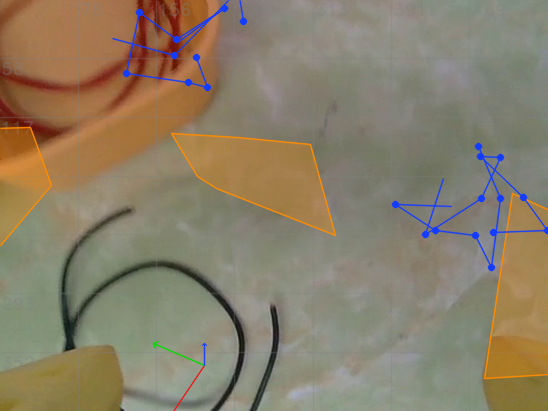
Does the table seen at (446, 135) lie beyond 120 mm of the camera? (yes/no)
Yes

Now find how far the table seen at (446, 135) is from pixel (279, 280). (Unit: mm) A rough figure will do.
135 mm

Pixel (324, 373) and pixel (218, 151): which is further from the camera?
Pixel (218, 151)

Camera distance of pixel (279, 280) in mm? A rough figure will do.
260 mm

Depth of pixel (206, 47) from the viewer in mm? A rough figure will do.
227 mm

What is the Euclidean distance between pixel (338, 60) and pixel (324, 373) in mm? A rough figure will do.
190 mm

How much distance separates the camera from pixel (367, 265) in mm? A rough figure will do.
260 mm

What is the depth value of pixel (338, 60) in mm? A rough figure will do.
297 mm

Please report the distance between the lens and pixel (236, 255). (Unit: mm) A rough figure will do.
265 mm

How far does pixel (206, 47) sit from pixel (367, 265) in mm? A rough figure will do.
144 mm

